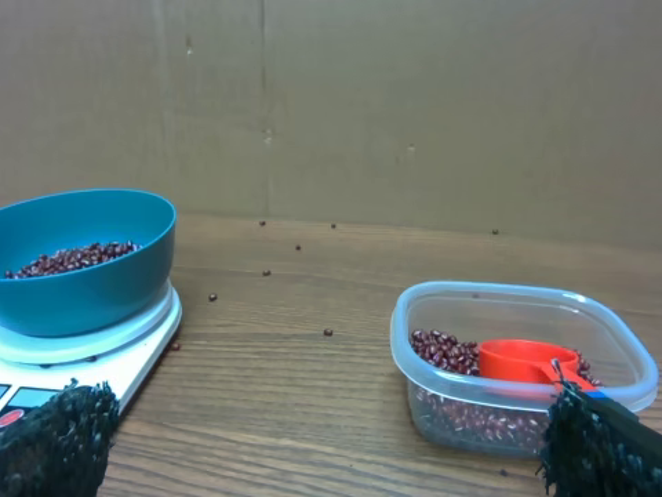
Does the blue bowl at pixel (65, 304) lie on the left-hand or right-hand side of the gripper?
left
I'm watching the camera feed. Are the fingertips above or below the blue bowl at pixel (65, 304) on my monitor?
below
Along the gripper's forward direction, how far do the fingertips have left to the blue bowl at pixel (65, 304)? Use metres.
0.187
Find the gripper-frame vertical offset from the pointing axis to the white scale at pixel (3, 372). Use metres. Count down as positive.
0.145
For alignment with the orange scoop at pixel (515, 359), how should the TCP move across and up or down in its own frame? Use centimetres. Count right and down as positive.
12.0, 12.3
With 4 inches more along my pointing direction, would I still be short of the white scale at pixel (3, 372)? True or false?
true
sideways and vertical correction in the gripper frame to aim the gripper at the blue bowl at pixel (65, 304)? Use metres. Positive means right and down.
-0.186, 0.091
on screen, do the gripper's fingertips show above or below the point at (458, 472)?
above
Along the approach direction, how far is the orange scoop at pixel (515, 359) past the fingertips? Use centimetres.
17.1
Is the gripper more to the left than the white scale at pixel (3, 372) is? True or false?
false
